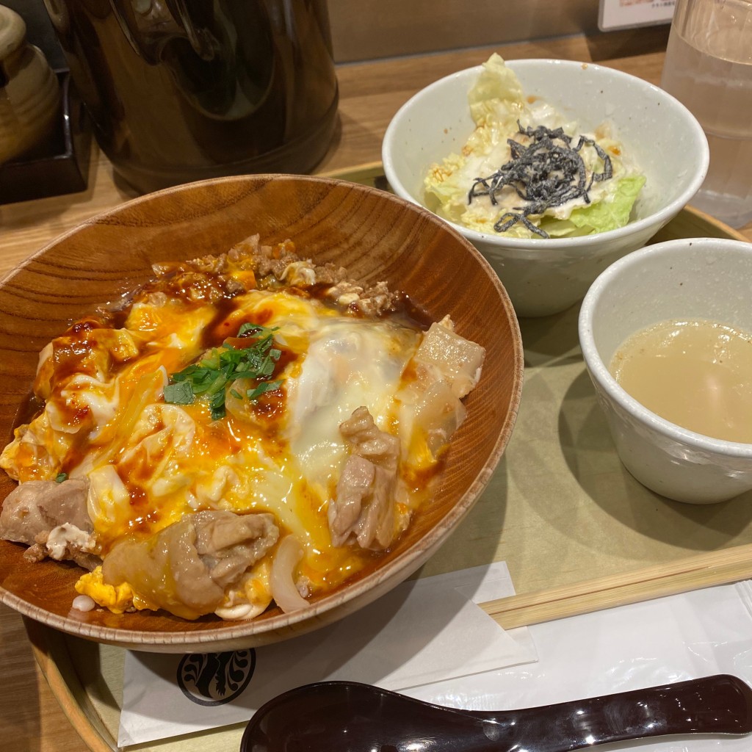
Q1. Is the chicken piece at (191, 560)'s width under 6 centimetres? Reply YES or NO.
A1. YES

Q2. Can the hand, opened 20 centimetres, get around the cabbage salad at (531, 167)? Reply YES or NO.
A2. YES

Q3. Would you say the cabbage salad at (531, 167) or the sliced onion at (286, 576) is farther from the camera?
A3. the cabbage salad

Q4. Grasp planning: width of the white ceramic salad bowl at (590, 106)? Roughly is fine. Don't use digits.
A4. fourteen centimetres

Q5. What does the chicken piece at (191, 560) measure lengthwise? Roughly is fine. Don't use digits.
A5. six centimetres

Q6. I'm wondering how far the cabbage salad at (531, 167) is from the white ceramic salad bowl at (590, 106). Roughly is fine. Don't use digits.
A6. five centimetres

